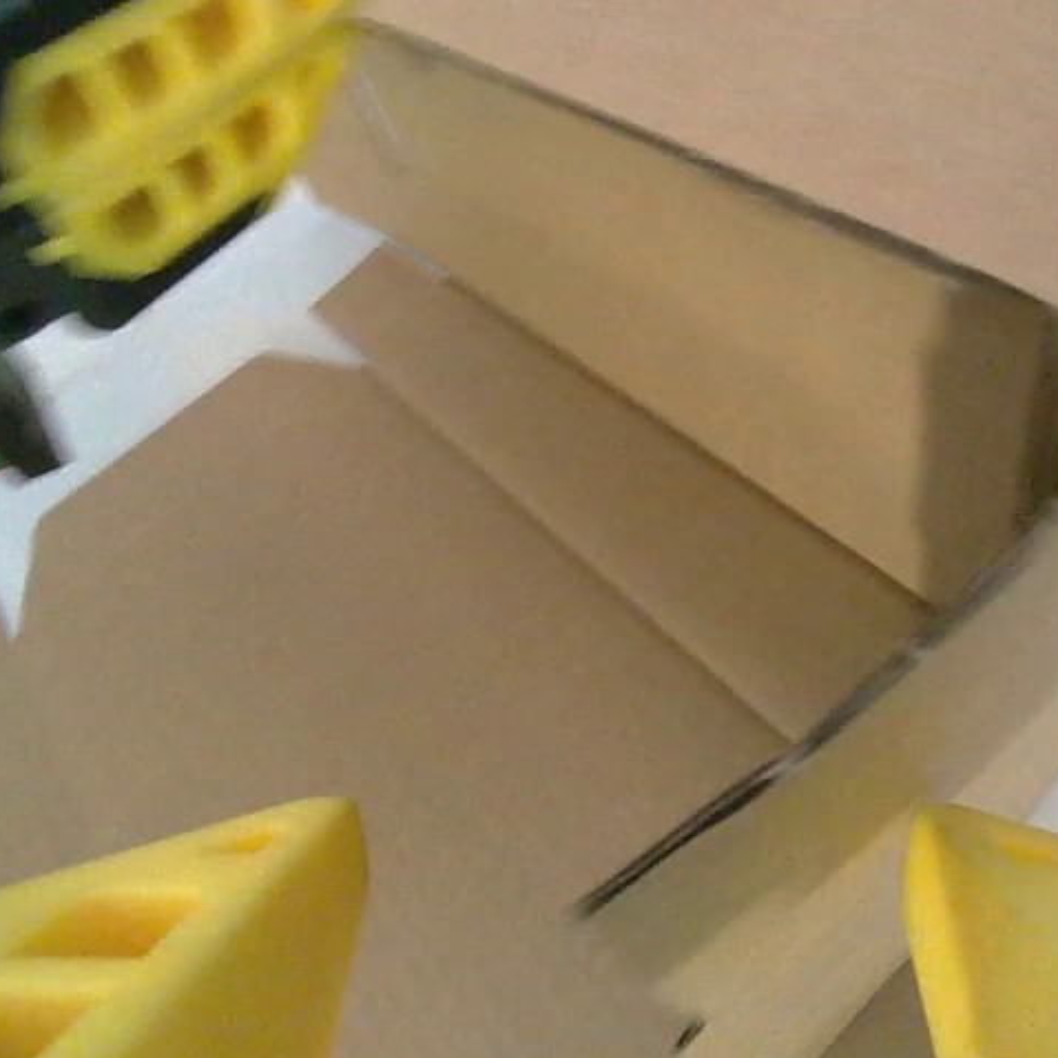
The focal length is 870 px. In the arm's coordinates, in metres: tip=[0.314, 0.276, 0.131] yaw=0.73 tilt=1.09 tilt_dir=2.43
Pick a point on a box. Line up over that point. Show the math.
Box: at (333, 587)
Spot straight below the gripper: (765, 989)
Gap right in the image ≈ -0.129 m
Gap up in the image ≈ 0.120 m
Image right, in the arm's axes = (cos(yaw), sin(yaw)) = (cos(0.73), sin(0.73)) = (0.745, 0.667)
Image up, in the arm's axes = (-sin(yaw), cos(yaw)) = (-0.667, 0.745)
Move = gap right * image right + gap up * image up = -0.129 * (0.745, 0.667) + 0.120 * (-0.667, 0.745) = (-0.176, 0.003) m
Target = tip + move = (0.314, 0.276) + (-0.176, 0.003) = (0.138, 0.279) m
Length of the move = sqrt((-0.176)^2 + 0.003^2) = 0.176 m
Already lined up (within 0.02 m)? 0.176 >= 0.02, so no
